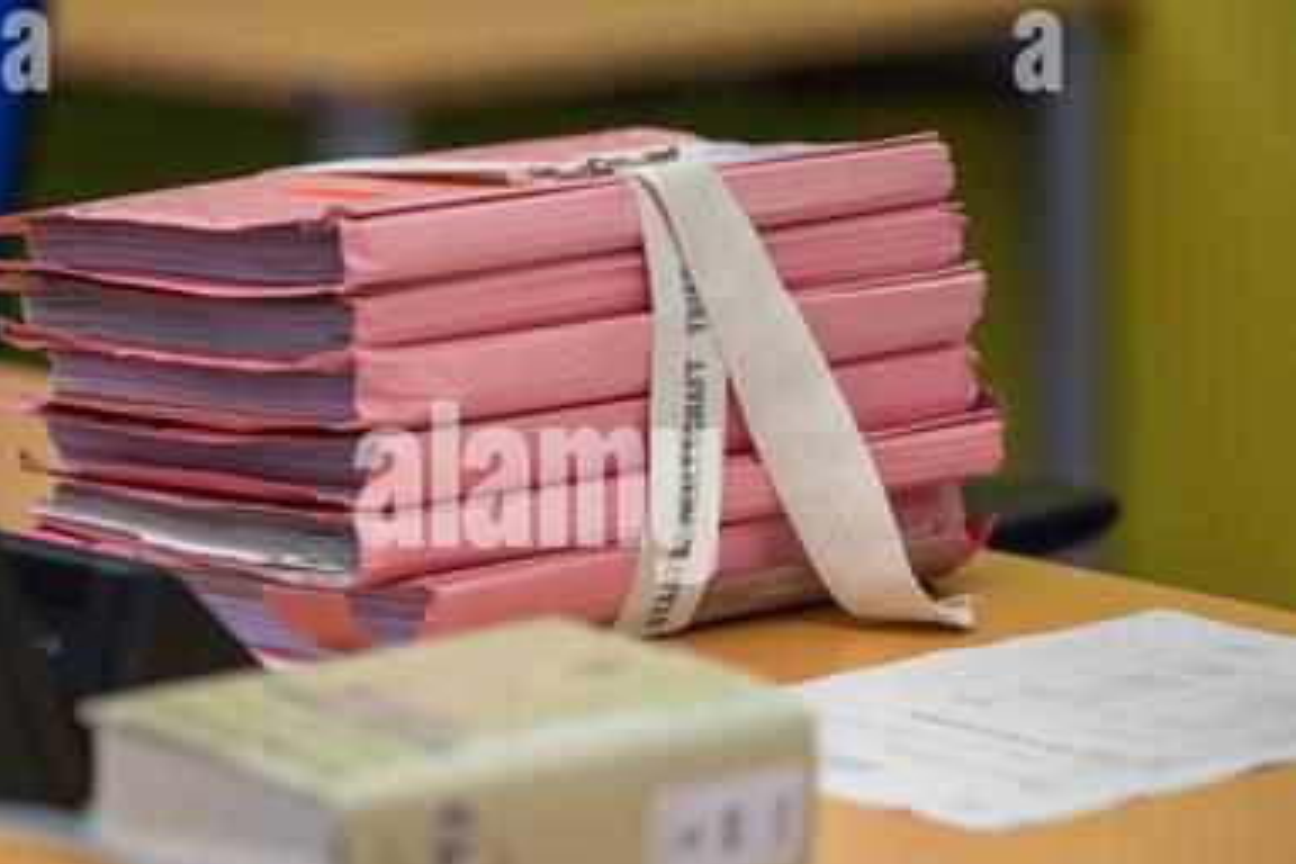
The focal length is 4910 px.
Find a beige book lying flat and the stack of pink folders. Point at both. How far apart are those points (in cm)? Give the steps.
Beige book lying flat: at (484, 784), depth ≈ 153.3 cm
Stack of pink folders: at (467, 383), depth ≈ 193.7 cm
Gap in the image plane ≈ 13.8 cm
Depth gap = 193.7 - 153.3 = 40.4 cm
Straight-line distance = √(gap in the image plane² + depth gap²) = √(13.8² + 40.4²) = 42.7 cm
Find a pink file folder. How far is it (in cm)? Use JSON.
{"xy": [437, 302], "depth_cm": 192.9}
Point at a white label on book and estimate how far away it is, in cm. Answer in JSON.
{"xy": [727, 828], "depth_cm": 160.6}
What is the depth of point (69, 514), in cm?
204.7
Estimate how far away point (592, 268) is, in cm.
198.0
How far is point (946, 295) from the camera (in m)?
2.091
